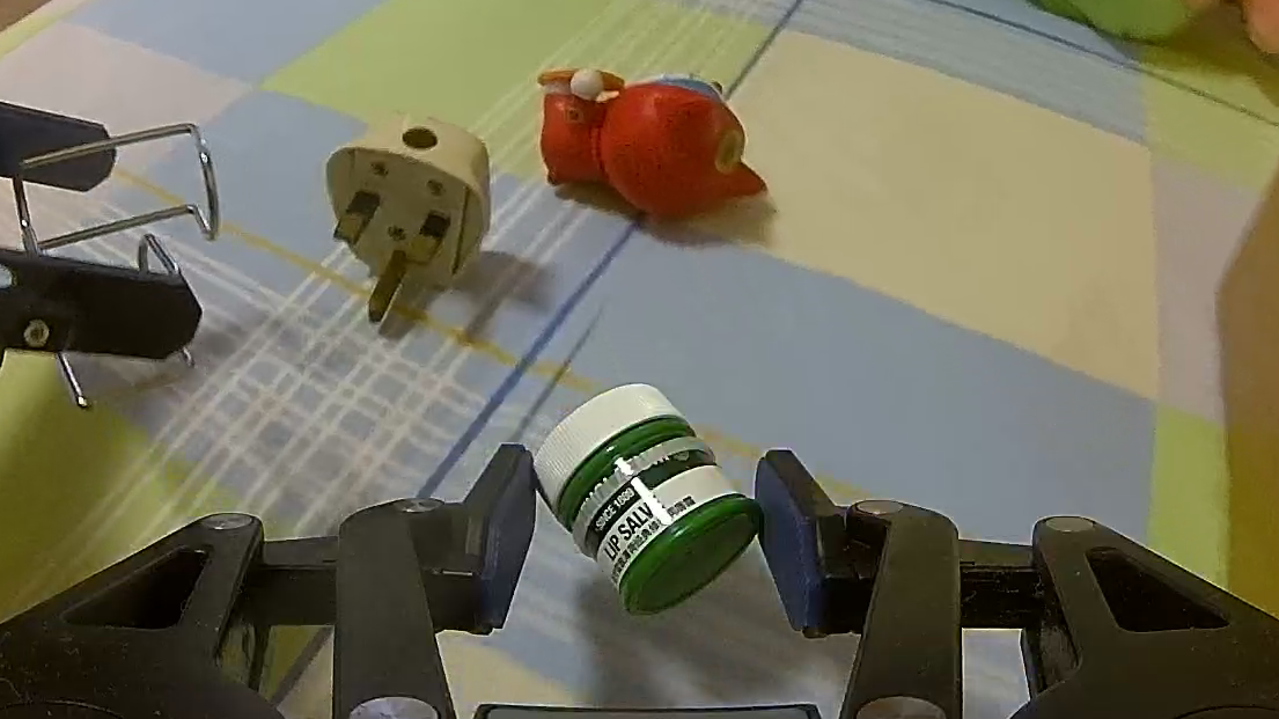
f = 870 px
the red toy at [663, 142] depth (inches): 10
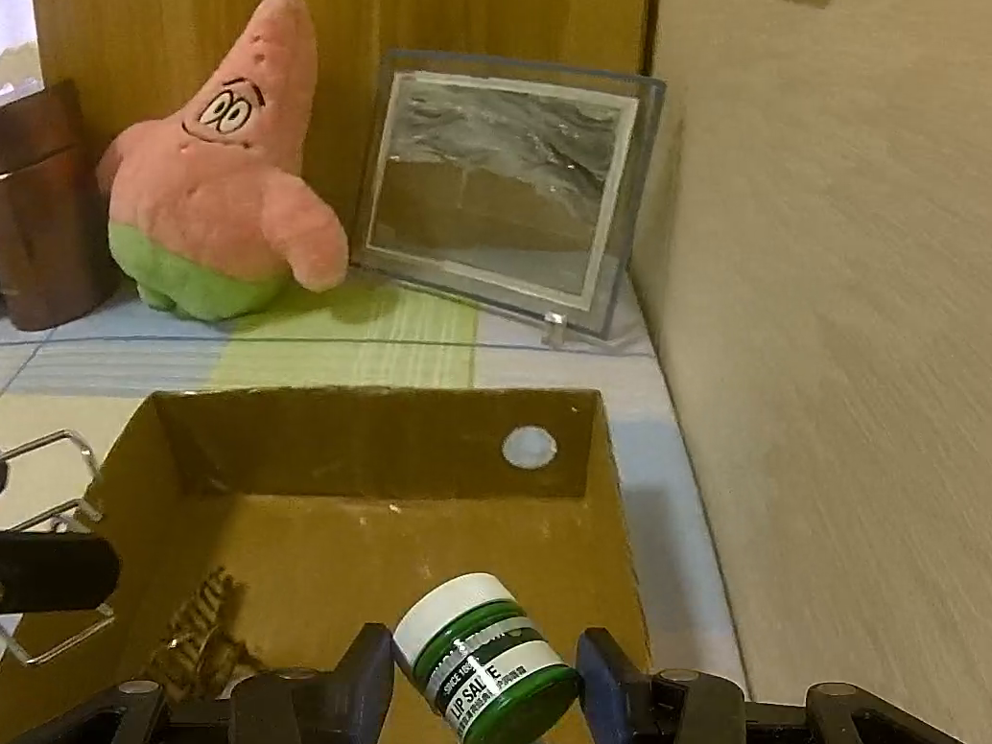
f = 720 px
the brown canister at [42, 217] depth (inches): 18
